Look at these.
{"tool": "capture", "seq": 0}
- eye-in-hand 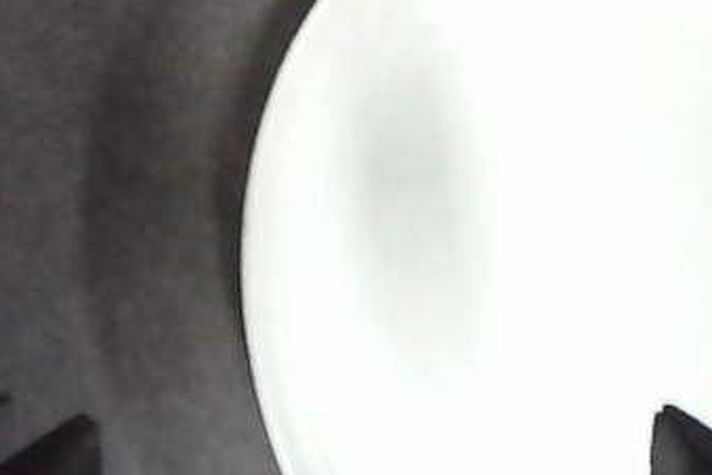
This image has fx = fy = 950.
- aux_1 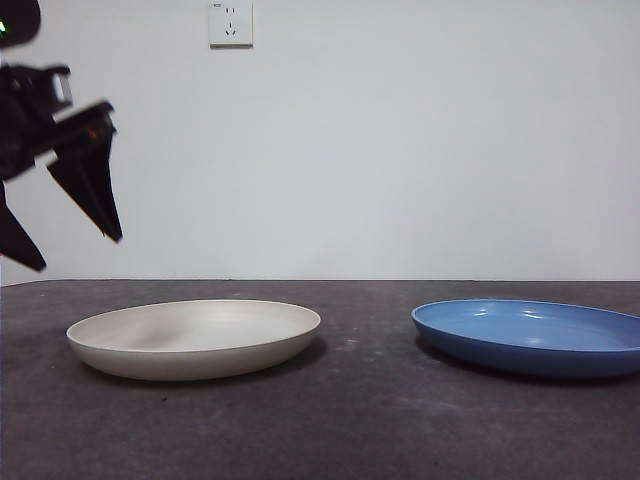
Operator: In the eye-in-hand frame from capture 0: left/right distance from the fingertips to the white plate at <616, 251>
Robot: 5.8 cm right, more or less.
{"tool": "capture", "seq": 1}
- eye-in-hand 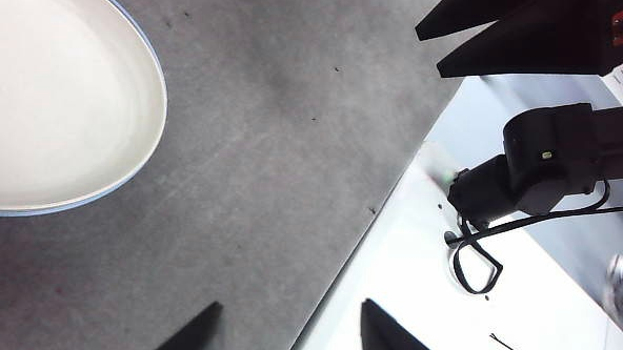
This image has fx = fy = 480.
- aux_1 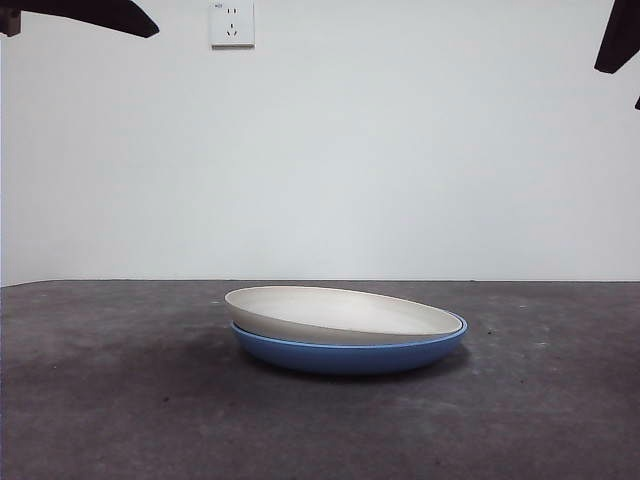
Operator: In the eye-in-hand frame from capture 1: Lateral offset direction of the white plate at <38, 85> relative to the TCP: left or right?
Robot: left
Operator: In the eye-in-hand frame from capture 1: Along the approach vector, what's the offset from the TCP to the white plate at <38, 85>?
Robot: Roughly 21.6 cm ahead of the tips.
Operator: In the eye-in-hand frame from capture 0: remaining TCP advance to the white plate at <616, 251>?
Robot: About 11.5 cm.
